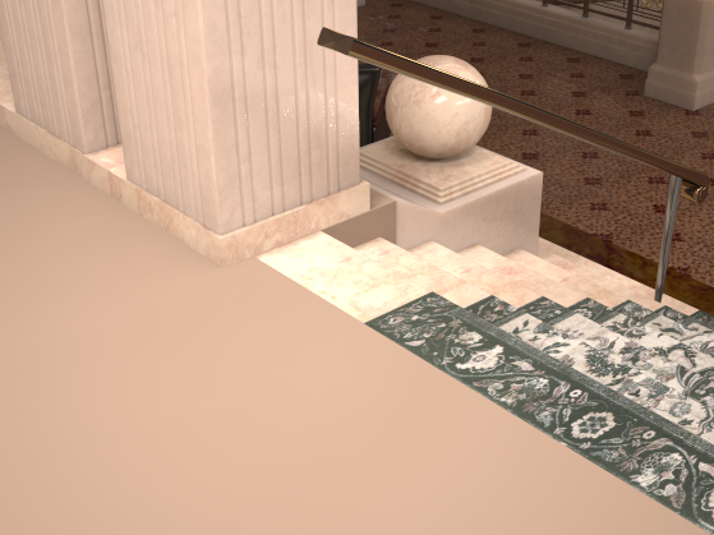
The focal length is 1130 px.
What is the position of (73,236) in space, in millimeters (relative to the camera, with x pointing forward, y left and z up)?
(4555, 1146, 122)

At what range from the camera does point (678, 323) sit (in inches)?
192

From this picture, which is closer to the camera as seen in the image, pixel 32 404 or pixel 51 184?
pixel 32 404

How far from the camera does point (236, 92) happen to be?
4077 millimetres

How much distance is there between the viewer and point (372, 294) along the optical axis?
13.5 feet

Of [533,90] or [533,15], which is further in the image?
[533,15]

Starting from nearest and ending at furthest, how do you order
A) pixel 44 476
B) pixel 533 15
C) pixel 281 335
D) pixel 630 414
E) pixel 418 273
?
pixel 44 476 < pixel 630 414 < pixel 281 335 < pixel 418 273 < pixel 533 15

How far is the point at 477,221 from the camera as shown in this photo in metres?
5.21

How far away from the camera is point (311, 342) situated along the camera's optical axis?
3.83 meters

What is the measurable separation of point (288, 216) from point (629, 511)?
1.91m

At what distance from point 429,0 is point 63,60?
634 cm

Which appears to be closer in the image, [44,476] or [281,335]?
[44,476]

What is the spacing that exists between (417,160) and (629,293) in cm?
120

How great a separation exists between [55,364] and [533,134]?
489 cm

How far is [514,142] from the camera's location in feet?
25.6

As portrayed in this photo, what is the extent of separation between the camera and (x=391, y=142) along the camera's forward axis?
18.4 feet

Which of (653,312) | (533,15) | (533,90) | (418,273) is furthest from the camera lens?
(533,15)

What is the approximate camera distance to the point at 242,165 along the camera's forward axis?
4215 millimetres

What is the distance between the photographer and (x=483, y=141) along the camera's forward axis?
7.82 m

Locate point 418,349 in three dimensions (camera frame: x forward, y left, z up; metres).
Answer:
(3.79, -0.21, -0.28)

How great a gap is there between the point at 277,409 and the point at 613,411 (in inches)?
41.0

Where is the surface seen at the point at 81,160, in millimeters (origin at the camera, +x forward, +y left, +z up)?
(5003, 1221, 473)

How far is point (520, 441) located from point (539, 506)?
0.29m
